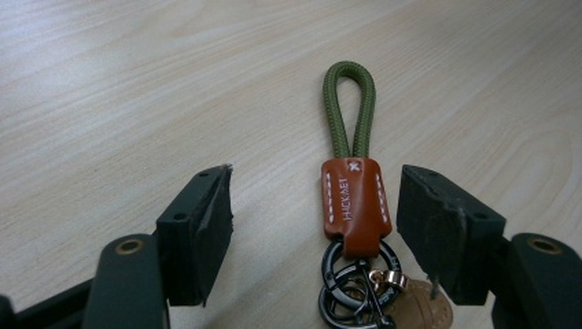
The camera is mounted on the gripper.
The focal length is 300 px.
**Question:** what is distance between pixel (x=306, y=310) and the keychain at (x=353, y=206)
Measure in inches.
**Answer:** That's roughly 1.6 in.

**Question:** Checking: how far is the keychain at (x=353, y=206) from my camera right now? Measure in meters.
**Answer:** 0.111 m from the camera.

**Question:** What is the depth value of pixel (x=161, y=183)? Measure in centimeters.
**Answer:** Pixel (x=161, y=183) sits about 11.8 cm away.

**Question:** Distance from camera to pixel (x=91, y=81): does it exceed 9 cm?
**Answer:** yes

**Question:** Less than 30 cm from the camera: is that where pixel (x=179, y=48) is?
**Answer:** yes

